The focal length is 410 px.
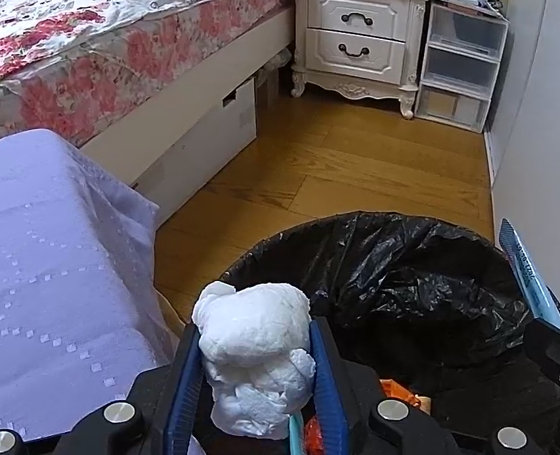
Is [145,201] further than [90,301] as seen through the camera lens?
Yes

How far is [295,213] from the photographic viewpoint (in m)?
1.173

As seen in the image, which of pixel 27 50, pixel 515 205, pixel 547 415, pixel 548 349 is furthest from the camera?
pixel 515 205

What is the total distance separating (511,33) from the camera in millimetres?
1275

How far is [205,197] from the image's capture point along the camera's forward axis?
4.029 ft

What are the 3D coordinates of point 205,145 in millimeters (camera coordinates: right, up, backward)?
(-224, 251, -1198)

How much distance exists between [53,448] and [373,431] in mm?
67

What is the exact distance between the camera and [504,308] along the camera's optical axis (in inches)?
10.86

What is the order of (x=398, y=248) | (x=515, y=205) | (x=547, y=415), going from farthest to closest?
(x=515, y=205)
(x=398, y=248)
(x=547, y=415)

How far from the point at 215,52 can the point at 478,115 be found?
1139mm

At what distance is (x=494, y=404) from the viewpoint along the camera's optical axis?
257mm

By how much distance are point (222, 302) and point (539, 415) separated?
25.4cm

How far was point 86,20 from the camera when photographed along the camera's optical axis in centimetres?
65.3

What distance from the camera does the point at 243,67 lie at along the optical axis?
1.265m

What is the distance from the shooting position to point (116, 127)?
777 mm

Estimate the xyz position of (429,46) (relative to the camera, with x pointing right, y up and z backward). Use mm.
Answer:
(609, 726, -1426)

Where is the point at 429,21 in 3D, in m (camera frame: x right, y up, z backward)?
(0.598, 0.808, -1.360)

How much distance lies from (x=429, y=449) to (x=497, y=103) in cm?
176.8

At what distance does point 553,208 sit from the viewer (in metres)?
0.681

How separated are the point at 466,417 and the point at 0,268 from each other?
33.6cm

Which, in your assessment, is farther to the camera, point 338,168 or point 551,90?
point 338,168

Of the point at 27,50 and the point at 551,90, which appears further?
the point at 551,90

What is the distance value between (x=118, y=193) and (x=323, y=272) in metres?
0.191
